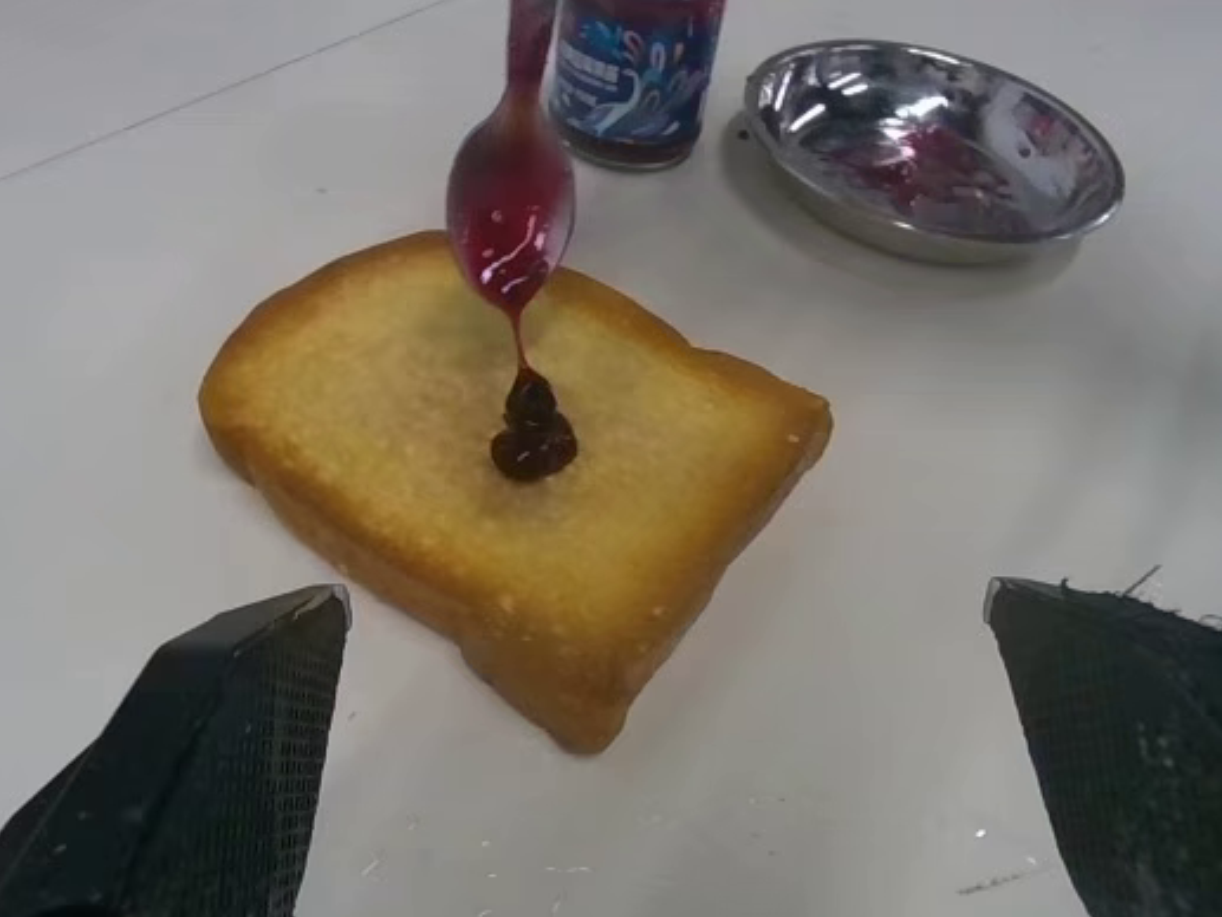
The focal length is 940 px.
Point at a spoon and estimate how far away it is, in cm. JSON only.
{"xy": [514, 192], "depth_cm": 19.6}
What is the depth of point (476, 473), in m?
0.211
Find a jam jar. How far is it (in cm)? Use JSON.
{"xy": [637, 50], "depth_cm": 30.1}
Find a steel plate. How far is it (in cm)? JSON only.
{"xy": [932, 147], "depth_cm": 37.1}
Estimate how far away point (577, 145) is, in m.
0.336
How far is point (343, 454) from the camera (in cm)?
21.1
